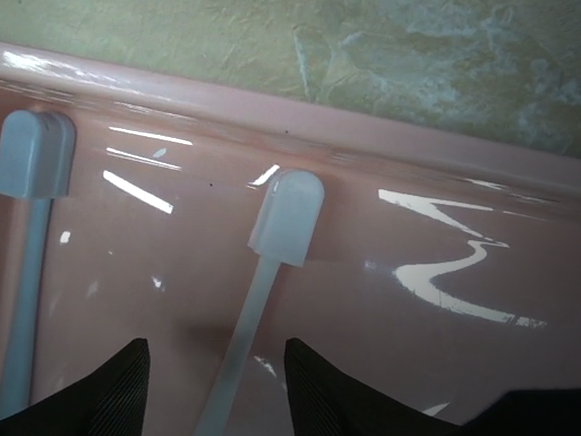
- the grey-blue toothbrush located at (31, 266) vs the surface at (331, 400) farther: grey-blue toothbrush located at (31, 266)
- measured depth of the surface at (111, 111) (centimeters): 15.2
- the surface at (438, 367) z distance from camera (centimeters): 16.6
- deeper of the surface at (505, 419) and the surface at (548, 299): surface at (548, 299)
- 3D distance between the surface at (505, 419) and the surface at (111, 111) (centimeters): 14.2
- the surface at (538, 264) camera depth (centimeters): 16.0
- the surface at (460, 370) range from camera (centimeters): 16.6
